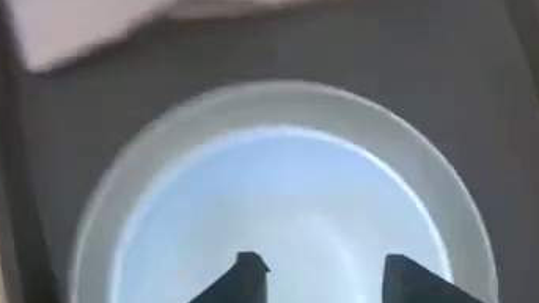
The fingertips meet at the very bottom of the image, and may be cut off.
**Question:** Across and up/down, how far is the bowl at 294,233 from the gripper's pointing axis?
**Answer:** Left by 0.1 centimetres, down by 6.4 centimetres.

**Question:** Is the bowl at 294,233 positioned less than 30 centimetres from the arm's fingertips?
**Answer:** Yes.

